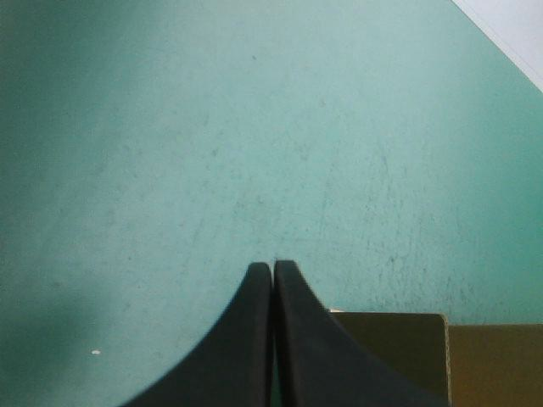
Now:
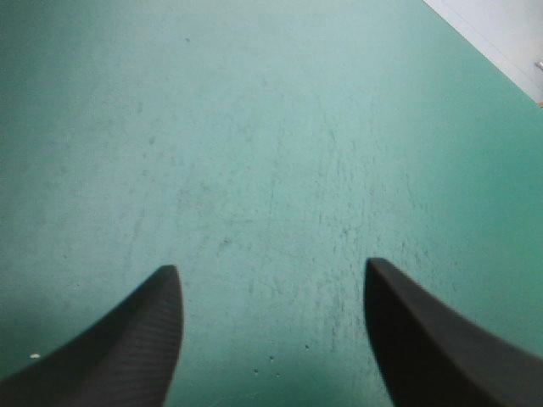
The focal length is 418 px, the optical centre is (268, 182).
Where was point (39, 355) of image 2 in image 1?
[99, 352]
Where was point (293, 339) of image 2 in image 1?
hidden
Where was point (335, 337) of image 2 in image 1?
hidden
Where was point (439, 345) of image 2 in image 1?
on the gripper
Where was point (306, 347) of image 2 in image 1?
hidden
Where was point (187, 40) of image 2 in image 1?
[254, 58]
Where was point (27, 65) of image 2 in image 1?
[109, 73]
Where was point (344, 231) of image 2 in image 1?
[390, 258]
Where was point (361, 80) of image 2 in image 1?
[415, 108]
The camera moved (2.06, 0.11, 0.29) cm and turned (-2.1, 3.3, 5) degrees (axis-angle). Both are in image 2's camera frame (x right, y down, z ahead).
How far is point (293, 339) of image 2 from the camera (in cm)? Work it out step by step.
Match in image 1: hidden, so can't triangulate
Depth by eye ≈ 28.0 cm
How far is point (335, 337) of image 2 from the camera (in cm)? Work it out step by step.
Match in image 1: hidden, so can't triangulate
Depth by eye ≈ 30.2 cm
